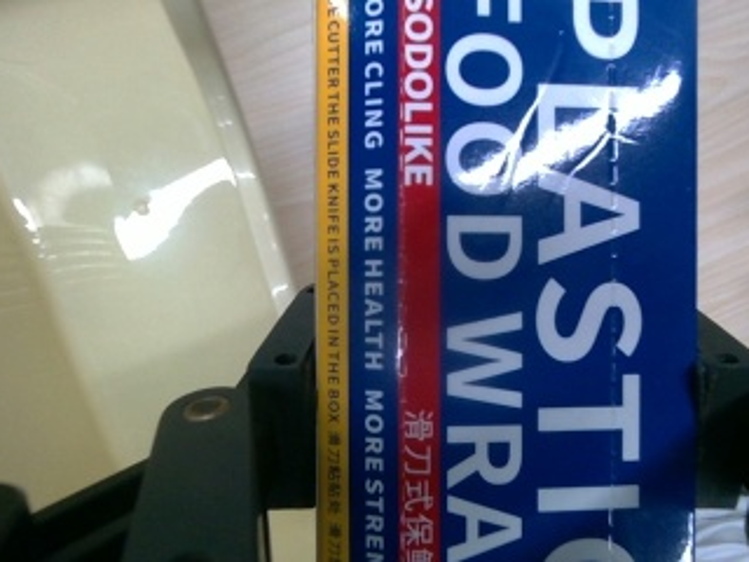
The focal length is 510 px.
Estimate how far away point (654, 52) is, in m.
0.07
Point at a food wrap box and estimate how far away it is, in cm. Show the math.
Position in the image: (509, 108)
Endpoints: (317, 281), (693, 281)
Apparent size = 693 - 317 = 376 px
Physical size ~ 5.5 cm
Depth = focal length * physical size / apparent size = 510 * 5.5 / 376 = 7.5 cm
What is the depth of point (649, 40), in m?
0.07
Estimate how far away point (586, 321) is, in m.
0.07
